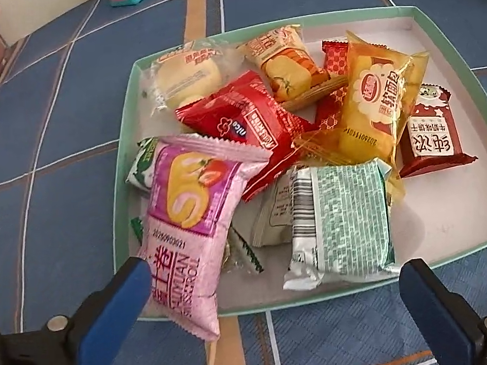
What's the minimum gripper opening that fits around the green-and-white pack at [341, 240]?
Around 5.0 centimetres, I'd say.
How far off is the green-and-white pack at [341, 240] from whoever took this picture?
14.5 centimetres or so.
